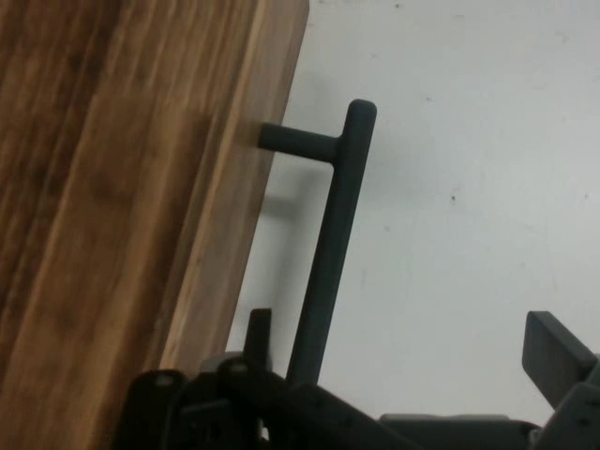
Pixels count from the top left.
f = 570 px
(1) I'd like the distance from the camera to the surface at [539, 143]. Use inches.
Solution: 13.9 inches
(2) What's the as-the-crow-flies distance from the surface at [275, 291] to the surface at [39, 385], in inches?
Solution: 6.5 inches
(3) The surface at [387, 137] and the surface at [331, 157]: which of them is farther from the lens?
Solution: the surface at [387, 137]
(4) Give the 3D distance separating the surface at [482, 54] and the surface at [387, 137]. Use inches.
Solution: 3.2 inches
(5) Give the depth of the surface at [255, 58] relative to the camera. Use inches.
Solution: 9.5 inches
(6) Which is the far one, the surface at [39, 385] or the surface at [482, 54]?
Solution: the surface at [482, 54]
